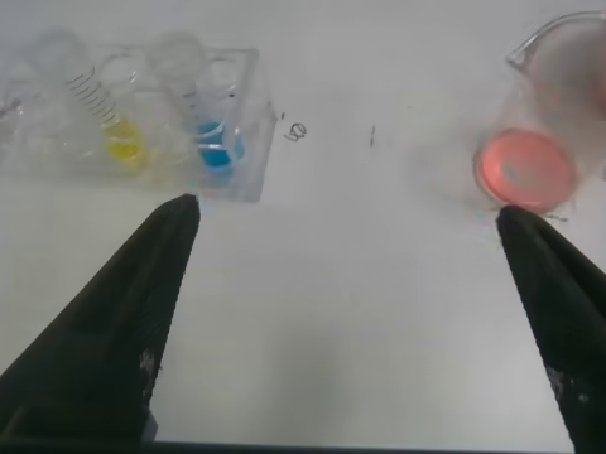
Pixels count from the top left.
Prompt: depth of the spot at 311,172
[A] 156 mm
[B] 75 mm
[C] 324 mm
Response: [C] 324 mm

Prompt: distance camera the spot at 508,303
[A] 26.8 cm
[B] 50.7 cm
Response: [A] 26.8 cm

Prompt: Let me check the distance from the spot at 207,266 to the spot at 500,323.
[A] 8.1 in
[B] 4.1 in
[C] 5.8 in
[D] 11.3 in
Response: [A] 8.1 in

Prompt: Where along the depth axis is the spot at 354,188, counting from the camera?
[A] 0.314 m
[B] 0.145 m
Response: [A] 0.314 m

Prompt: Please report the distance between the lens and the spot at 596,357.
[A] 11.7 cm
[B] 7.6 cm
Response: [B] 7.6 cm

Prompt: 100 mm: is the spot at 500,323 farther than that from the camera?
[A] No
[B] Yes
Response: [B] Yes

